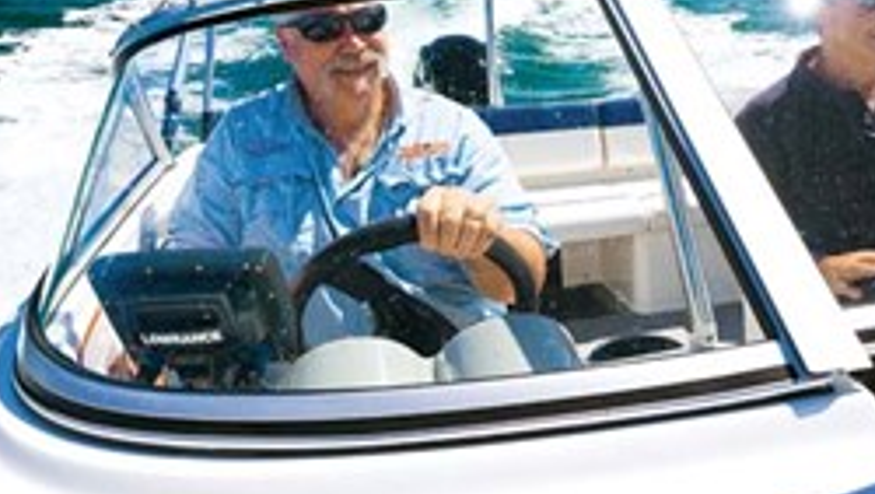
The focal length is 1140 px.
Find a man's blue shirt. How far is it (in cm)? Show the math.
Pixel: (323, 204)
Endpoints: (187, 187), (533, 208)
Span in the image = sqrt((533 - 187)**2 + (208 - 187)**2) = 347 px
Actual span ~ 57.8 cm
Distance from the camera = focal length * actual span / span in the image = 1140 * 57.8 / 347 = 189.9 cm
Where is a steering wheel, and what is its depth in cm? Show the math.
Pixel: (393, 296)
Endpoints: (299, 275), (537, 296)
Span in the image = sqrt((537 - 299)**2 + (296 - 275)**2) = 239 px
Actual span ~ 35.0 cm
Distance from the camera = focal length * actual span / span in the image = 1140 * 35.0 / 239 = 166.9 cm
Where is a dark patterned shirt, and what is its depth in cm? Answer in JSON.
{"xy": [873, 162], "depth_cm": 190.3}
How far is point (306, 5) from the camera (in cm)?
182.7
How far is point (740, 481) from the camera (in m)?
1.259
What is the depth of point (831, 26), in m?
2.043
